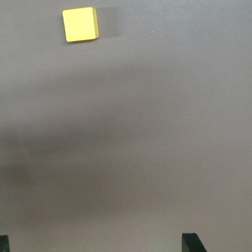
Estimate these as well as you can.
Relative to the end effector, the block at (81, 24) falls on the left.
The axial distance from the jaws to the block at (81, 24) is 34.6 centimeters.
